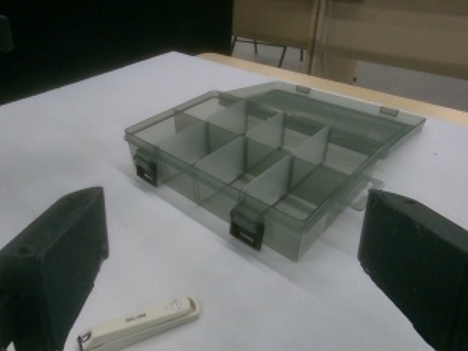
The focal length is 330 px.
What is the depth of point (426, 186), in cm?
29.7
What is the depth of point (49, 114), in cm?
45.1
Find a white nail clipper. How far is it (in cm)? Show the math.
Location: (117, 333)
Edges: (79, 349), (196, 302)
Size in pixels = √((196 - 79)² + (349 - 302)²) = 126 px
Real size ≈ 7.0 cm
Distance from the camera = focal length × real size / size in pixels = 330 × 7.0 / 126 = 18.3 cm
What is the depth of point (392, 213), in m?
0.083
